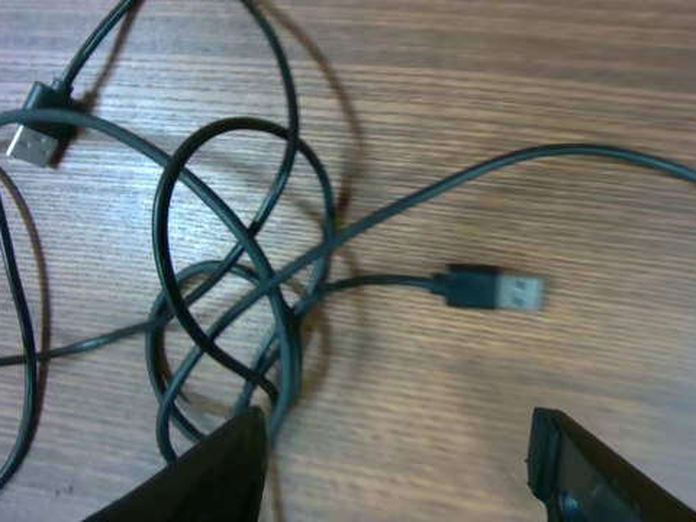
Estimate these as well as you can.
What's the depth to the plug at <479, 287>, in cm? It's about 15 centimeters away.
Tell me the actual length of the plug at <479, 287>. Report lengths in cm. I'd guess 3 centimeters.
